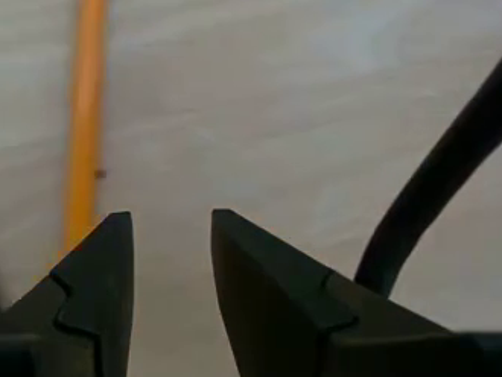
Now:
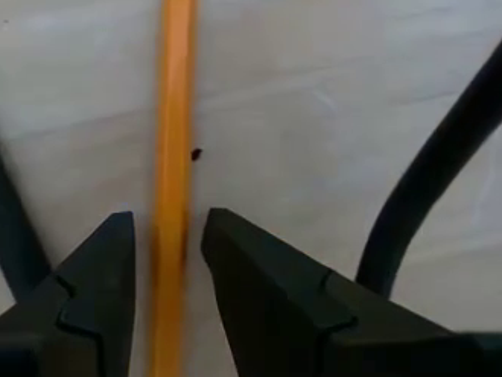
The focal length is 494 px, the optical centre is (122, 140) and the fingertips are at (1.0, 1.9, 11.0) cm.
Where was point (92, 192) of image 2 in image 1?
[12, 207]
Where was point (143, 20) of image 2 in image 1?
[56, 66]
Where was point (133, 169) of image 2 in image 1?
[46, 187]
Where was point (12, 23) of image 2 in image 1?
out of view
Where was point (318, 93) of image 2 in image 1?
[199, 127]
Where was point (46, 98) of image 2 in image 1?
out of view
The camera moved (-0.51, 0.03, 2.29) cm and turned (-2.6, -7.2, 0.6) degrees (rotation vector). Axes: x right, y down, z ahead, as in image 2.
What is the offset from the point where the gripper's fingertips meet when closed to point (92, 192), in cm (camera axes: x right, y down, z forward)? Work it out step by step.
In image 1: (12, 207)
Lens distortion: small
Corrected for the turn = (12, 207) rotated by (2.6, 7.2, -0.6) degrees = (77, 184)
Parallax in x = 77 - 92 = -15 px
Pixels from centre = 77 - 122 = -45 px
Depth = (focal length · move right - pixels from centre · move ahead) / parallax = (494 · (-0.51) - (-45) · 2.29) / (-15) = (-251.94 - (-103.05)) / (-15) = -148.89 / (-15) = 9.9 cm
Right of the camera = (x - centre x) · depth / focal length = (92 - 122) · 9.9 / 494 = -0.6 cm
Down from the camera = (y - centre y) · depth / focal length = (192 - 140) · 9.9 / 494 = 1.0 cm
From the fingertips = (right, down, depth) - fingertips = (-0.6, 1.0, 9.9) - (1.0, 1.9, 11.0) = (-1.6, -0.9, -1.1) cm
Between the fingers? maybe
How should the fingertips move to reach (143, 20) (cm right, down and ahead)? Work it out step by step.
In image 1: (56, 66)
Lens distortion: small
Corrected for the turn = (56, 66) rotated by (2.6, 7.2, -0.6) degrees = (117, 44)
Parallax in x = 117 - 143 = -26 px
Pixels from centre = 117 - 122 = -5 px
Depth = (focal length · move right - pixels from centre · move ahead) / parallax = (494 · (-0.51) - (-5) · 2.29) / (-26) = (-251.94 - (-11.45)) / (-26) = -240.49 / (-26) = 9.2 cm
Right of the camera = (x - centre x) · depth / focal length = (143 - 122) · 9.2 / 494 = 0.4 cm
Down from the camera = (y - centre y) · depth / focal length = (20 - 140) · 9.2 / 494 = -2.2 cm
From the fingertips = (right, down, depth) - fingertips = (0.4, -2.2, 9.2) - (1.0, 1.9, 11.0) = (-0.6, -4.1, -1.8) cm
Between the fingers? no
